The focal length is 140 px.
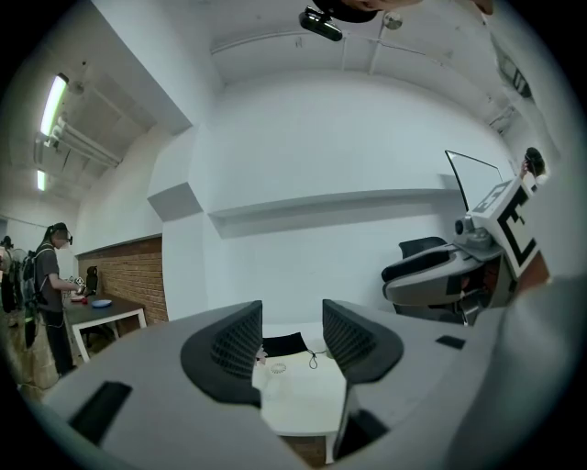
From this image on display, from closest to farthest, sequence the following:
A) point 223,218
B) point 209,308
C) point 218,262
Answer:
point 209,308 < point 218,262 < point 223,218

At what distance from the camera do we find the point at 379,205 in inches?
33.97

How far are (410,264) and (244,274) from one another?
0.89 meters

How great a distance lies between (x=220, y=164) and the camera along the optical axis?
820 mm

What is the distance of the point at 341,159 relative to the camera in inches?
29.67

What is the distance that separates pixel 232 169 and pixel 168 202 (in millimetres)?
475

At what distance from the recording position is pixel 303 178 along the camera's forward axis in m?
0.75

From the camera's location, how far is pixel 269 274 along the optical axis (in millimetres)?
857

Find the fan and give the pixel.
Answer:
[278,369]

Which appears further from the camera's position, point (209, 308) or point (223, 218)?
point (223, 218)

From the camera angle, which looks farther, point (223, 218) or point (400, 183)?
point (223, 218)

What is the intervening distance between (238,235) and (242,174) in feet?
1.31

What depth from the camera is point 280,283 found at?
2.772 feet

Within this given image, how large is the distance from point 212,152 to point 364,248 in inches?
49.43

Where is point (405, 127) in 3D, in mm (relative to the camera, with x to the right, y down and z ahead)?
(891, -858, 758)

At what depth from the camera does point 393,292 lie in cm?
11.4

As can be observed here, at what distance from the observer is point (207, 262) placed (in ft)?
2.43

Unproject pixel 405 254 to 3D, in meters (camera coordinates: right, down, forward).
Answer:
(0.569, 0.106, 0.592)
